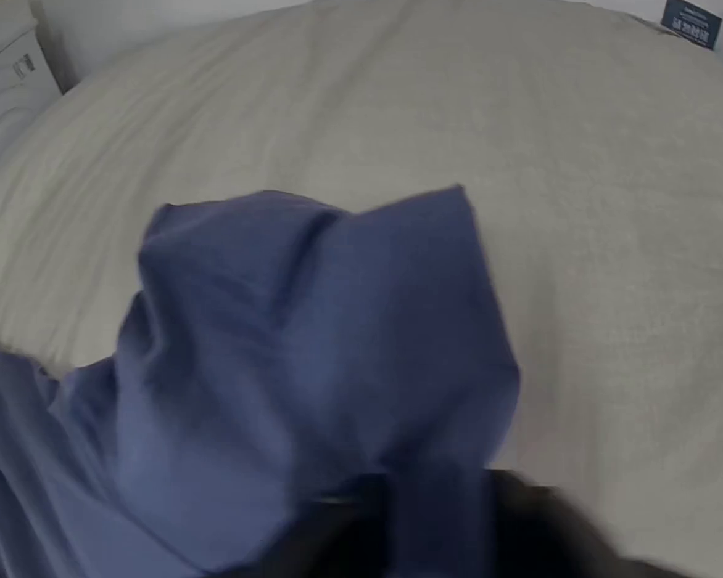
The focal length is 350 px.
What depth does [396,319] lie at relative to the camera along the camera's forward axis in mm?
129

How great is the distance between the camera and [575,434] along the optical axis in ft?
0.319

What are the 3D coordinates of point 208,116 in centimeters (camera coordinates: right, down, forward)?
(-13.9, -15.0, 27.1)

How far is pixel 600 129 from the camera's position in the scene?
7.53 inches

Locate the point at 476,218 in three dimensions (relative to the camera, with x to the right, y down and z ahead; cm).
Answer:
(5.2, -3.4, 15.5)

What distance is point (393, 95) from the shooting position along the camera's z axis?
0.237 meters

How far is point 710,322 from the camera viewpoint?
0.105m

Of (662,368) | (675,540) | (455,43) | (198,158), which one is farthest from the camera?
(455,43)

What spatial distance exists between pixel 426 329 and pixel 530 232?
7.0 cm

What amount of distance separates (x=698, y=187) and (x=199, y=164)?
0.338m

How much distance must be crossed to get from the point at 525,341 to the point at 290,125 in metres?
0.207

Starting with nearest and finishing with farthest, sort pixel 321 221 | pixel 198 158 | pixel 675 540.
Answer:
1. pixel 675 540
2. pixel 321 221
3. pixel 198 158

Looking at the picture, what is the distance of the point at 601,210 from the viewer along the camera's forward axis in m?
0.149

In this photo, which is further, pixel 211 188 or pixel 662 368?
pixel 211 188

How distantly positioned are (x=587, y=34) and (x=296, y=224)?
1.676 ft

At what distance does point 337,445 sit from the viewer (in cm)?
12.1

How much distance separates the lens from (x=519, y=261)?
5.48 inches

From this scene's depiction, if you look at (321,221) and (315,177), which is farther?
(315,177)

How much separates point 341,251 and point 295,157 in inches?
3.60

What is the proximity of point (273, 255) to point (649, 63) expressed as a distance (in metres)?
0.497

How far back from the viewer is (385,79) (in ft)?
0.844

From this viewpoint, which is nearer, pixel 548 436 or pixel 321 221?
pixel 548 436

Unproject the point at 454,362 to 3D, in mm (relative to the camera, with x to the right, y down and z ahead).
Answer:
(34, 27, 123)
